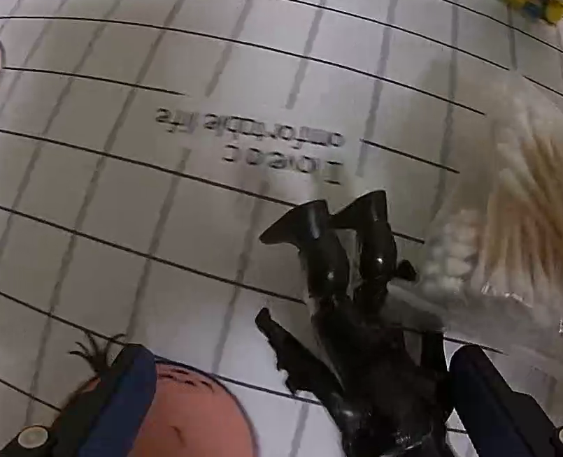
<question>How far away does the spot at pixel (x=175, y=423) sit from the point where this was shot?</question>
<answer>Roughly 4.7 in</answer>
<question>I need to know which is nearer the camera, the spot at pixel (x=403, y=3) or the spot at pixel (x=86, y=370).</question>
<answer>The spot at pixel (x=86, y=370)</answer>
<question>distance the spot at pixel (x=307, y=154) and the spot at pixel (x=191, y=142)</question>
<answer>Roughly 1.6 in</answer>
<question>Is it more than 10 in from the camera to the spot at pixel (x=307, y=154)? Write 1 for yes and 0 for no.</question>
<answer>0</answer>
